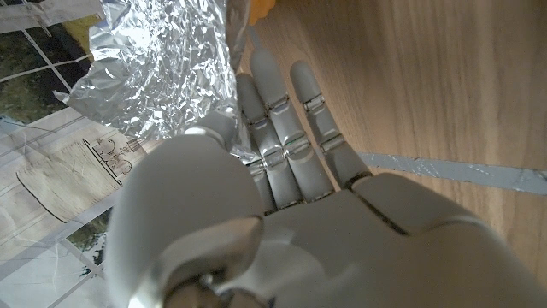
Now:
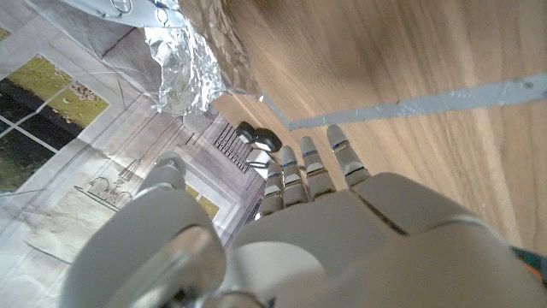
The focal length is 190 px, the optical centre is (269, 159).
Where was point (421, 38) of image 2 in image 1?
[453, 106]
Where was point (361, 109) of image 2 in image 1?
[378, 155]
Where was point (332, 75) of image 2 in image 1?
[358, 115]
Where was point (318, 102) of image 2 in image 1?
hidden
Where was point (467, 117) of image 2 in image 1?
[481, 193]
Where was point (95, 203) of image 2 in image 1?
[95, 161]
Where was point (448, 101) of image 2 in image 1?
[465, 172]
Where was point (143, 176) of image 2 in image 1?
[148, 152]
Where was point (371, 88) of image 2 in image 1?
[393, 138]
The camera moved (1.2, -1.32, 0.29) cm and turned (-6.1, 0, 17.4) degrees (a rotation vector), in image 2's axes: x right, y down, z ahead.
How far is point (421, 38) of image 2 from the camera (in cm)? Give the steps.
In image 1: (453, 106)
Lens distortion: small, but non-square pixels can throw off triangulation
Estimated depth ≈ 13.5 cm
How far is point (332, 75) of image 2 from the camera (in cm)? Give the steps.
In image 1: (358, 115)
Lens distortion: small, but non-square pixels can throw off triangulation
Estimated depth ≈ 20.6 cm
